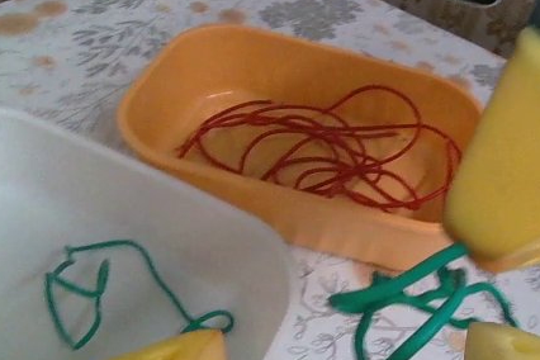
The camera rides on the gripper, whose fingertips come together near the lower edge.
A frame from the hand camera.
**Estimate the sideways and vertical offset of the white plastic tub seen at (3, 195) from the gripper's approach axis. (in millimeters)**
left by 217, then down by 80

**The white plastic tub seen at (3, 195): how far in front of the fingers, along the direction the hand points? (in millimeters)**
205

